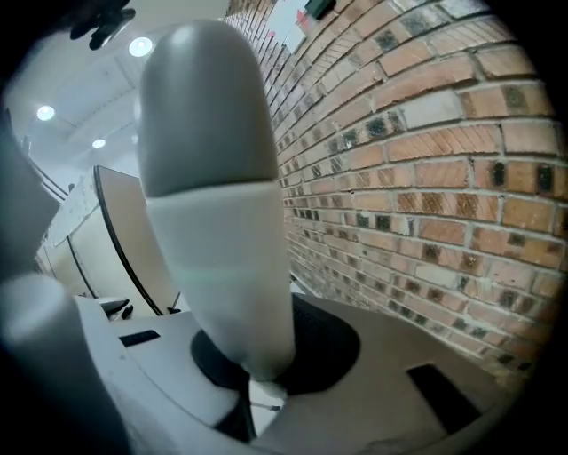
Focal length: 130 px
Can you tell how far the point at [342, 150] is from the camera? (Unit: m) Around 0.341 m
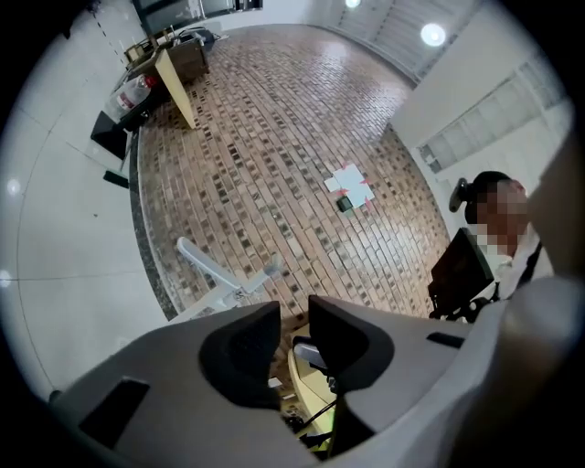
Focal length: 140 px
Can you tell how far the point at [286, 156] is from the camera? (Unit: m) Around 0.873 m
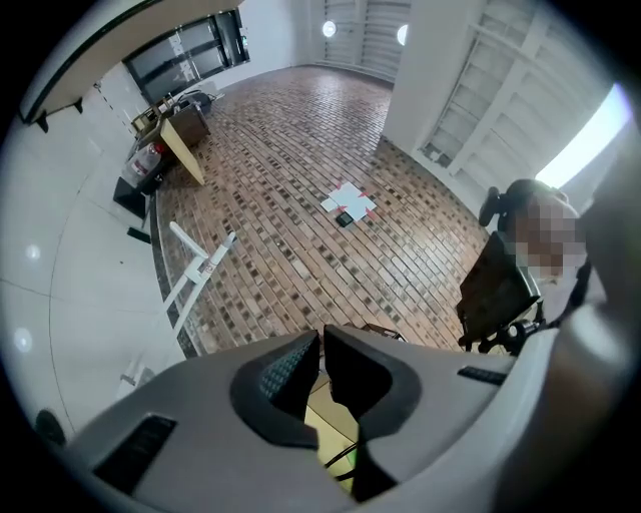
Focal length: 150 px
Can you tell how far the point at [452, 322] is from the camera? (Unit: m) Around 0.750 m
